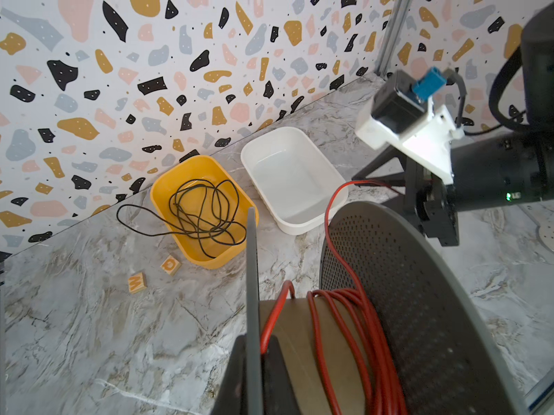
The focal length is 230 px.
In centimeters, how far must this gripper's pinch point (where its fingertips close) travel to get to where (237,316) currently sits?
36.6

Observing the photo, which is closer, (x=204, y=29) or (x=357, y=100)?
(x=204, y=29)

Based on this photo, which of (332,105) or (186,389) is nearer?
(186,389)

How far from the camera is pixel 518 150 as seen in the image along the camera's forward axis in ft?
0.655

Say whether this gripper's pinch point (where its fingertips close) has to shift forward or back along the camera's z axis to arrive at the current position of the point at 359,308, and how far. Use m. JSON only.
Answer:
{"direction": "forward", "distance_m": 0.033}

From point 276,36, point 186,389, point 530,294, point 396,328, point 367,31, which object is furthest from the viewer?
point 367,31

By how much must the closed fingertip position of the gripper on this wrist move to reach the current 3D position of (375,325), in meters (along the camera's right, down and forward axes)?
(0.054, -0.003, 0.021)

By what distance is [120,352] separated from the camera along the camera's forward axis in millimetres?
394

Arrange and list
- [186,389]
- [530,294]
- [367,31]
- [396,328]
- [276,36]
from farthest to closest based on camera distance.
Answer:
[367,31]
[276,36]
[530,294]
[186,389]
[396,328]

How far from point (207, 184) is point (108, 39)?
0.991ft

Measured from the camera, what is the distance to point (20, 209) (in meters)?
0.453

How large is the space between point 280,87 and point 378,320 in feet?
2.099

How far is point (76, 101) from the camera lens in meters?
0.399

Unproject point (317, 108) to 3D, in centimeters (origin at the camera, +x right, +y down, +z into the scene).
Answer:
(11.4, -26.7, 70.5)

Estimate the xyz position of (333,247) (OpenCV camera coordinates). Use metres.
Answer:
(0.037, 0.025, 0.159)

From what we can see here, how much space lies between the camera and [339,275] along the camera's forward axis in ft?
0.503

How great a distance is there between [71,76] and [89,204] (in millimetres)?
283

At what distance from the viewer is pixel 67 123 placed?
41.2 centimetres

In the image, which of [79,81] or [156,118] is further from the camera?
[156,118]

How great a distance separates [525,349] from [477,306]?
0.078 meters

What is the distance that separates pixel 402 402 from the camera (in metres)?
0.094

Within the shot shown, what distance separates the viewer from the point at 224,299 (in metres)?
0.439

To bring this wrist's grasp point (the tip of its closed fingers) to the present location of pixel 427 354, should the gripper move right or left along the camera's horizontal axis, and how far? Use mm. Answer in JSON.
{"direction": "right", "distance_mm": 60}

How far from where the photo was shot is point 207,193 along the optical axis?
557mm

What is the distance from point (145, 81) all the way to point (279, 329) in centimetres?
51.1

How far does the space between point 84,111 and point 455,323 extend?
57.3 cm

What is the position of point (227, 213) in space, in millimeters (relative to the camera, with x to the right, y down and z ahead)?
(-115, 15, 525)
